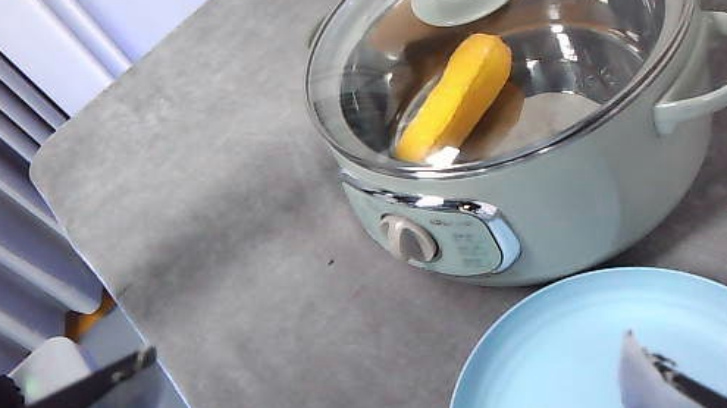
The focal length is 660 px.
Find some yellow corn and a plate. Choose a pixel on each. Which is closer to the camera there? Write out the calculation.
Yellow corn: pixel (478, 69), depth ≈ 46.3 cm
Plate: pixel (547, 385), depth ≈ 39.7 cm
Depths: 39.7 < 46.3
Closer to the camera: plate
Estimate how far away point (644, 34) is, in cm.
43.1
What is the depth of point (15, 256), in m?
1.557
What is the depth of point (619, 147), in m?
0.345
